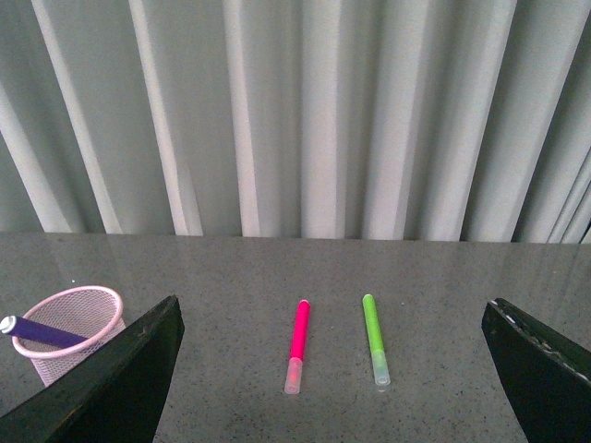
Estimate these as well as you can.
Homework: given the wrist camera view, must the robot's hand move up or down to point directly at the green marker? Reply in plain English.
For the jaws to point directly at the green marker, the camera frame direction is down.
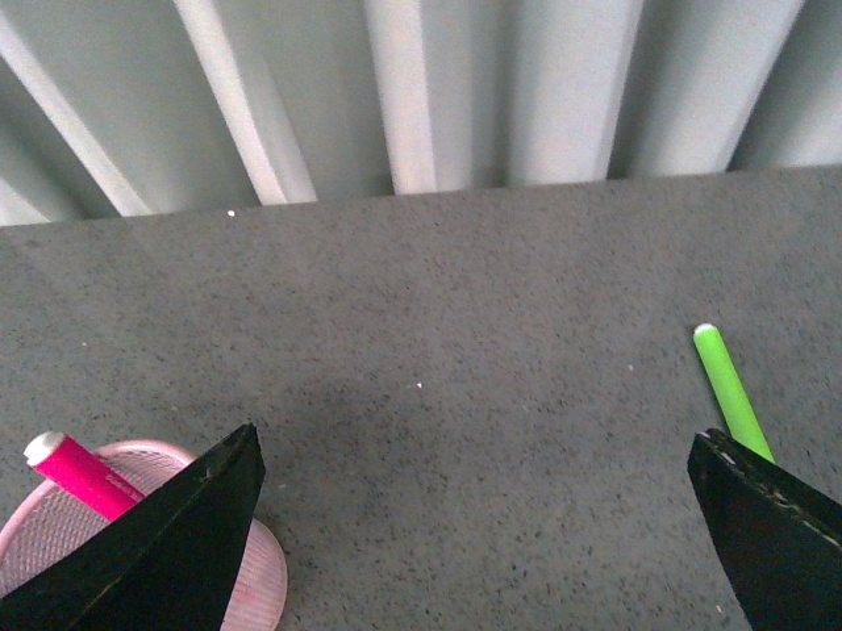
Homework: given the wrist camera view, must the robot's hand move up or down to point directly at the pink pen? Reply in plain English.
For the jaws to point directly at the pink pen, the camera frame direction is down.
